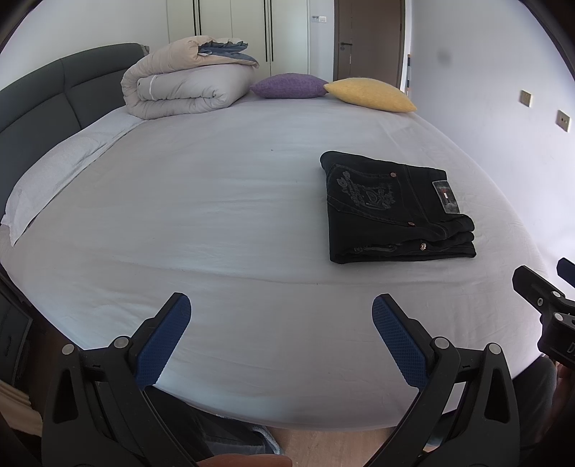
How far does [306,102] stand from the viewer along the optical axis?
0.875 metres

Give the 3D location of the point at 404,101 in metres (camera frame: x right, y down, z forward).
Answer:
(0.531, -0.579, 0.768)

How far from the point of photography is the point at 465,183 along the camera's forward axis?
39.7cm

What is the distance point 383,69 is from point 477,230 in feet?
10.436

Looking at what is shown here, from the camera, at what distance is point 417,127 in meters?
0.682

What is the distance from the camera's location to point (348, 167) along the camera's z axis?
13.71 inches

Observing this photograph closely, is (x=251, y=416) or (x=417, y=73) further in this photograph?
(x=417, y=73)

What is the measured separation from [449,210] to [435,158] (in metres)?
0.295

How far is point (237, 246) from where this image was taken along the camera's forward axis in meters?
0.282

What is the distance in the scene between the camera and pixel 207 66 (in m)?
0.802

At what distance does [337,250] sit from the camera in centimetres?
24.3

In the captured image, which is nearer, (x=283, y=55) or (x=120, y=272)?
(x=120, y=272)

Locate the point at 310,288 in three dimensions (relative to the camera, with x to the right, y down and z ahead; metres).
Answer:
(0.028, 0.061, 0.235)

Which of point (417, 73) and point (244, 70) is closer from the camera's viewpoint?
point (244, 70)

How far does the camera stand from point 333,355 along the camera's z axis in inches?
7.05

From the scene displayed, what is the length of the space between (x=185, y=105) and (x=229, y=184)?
77.4 cm

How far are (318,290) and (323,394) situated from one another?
0.110m
